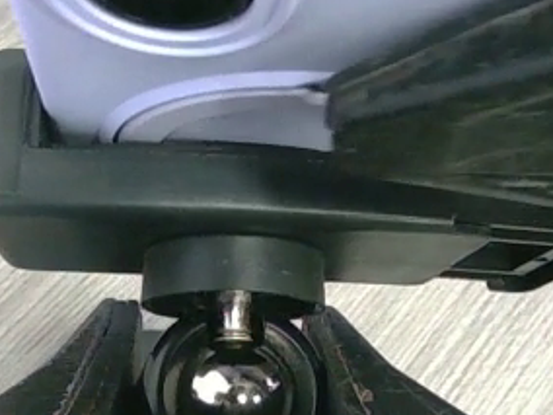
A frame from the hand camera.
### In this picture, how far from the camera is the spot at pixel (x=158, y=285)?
11.5 centimetres, roughly.

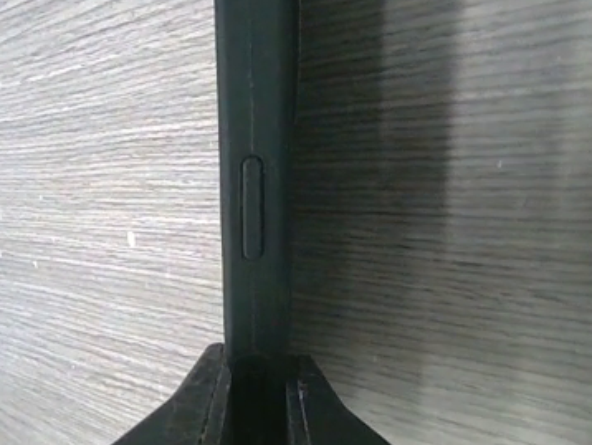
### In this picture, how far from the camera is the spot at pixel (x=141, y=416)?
25.7 centimetres, roughly.

